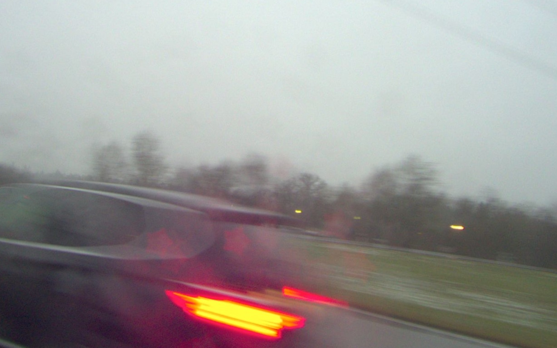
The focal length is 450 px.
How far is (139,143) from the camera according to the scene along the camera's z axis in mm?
52636

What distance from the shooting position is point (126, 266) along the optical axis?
2731mm

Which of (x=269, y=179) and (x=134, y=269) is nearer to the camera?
(x=134, y=269)

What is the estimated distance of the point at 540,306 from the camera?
1022 inches

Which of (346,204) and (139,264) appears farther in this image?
(346,204)

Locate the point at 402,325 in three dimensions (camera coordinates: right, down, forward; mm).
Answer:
(2508, 3010, 9424)

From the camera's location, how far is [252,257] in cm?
246

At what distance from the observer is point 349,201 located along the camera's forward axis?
221ft

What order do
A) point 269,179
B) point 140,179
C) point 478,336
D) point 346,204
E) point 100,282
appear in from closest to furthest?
point 100,282, point 478,336, point 140,179, point 269,179, point 346,204

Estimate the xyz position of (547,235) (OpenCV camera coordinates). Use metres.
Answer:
(31.83, 7.29, 58.12)

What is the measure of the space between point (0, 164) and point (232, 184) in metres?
41.4

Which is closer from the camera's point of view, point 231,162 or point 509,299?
point 509,299

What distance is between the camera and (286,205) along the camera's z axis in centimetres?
5856

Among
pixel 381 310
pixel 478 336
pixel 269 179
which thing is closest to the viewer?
pixel 478 336

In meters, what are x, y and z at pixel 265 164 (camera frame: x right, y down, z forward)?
(-1.68, -1.07, 54.94)

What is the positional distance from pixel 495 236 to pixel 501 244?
5.24 m

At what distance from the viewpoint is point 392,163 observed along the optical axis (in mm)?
57388

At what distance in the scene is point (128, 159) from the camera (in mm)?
53524

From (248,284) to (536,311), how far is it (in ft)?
89.8

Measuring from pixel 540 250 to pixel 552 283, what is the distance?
29271 mm

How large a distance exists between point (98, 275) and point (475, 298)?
1059 inches

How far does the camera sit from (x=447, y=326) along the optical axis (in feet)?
31.7

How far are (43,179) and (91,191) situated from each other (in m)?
38.1
